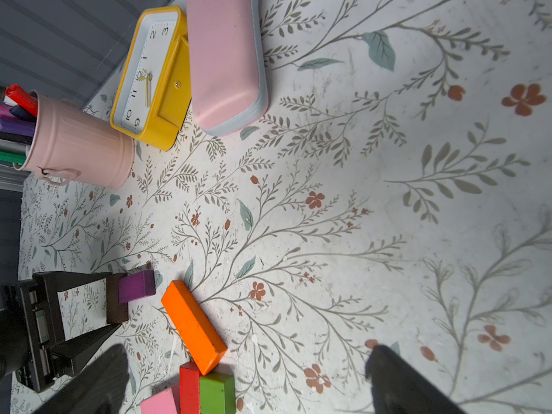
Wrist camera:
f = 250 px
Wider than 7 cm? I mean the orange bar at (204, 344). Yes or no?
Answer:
no
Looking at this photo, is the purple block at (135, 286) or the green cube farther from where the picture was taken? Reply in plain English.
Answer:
The purple block is the farther one.
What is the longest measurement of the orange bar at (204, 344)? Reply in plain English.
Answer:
I'd put the orange bar at (204, 344) at 9.1 cm.
